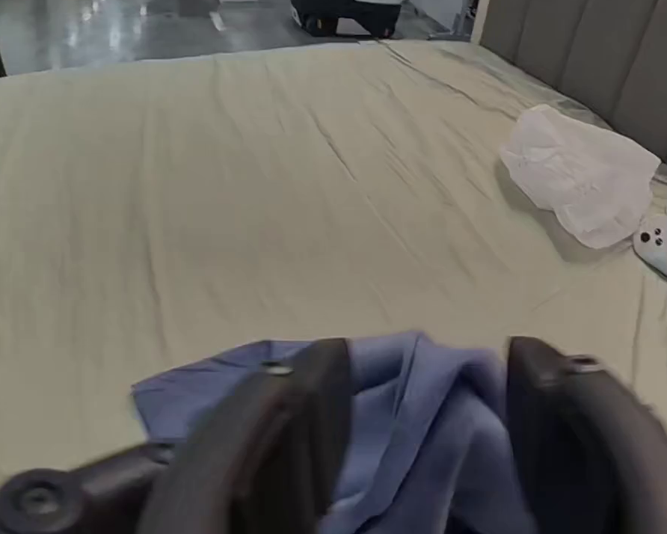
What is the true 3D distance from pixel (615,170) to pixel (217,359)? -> 577 mm
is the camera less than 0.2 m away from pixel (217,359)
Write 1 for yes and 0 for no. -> 0
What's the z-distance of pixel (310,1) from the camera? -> 2164 mm
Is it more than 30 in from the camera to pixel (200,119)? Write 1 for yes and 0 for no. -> 0
